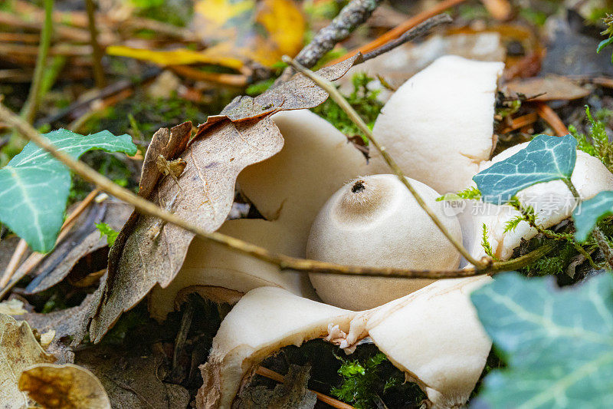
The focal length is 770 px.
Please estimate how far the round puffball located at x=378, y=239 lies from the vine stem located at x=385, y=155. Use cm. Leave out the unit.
2.0
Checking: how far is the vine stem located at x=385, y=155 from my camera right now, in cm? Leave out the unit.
12.9
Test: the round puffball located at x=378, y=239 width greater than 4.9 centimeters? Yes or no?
No
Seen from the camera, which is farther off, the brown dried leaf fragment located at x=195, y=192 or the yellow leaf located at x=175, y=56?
yellow leaf
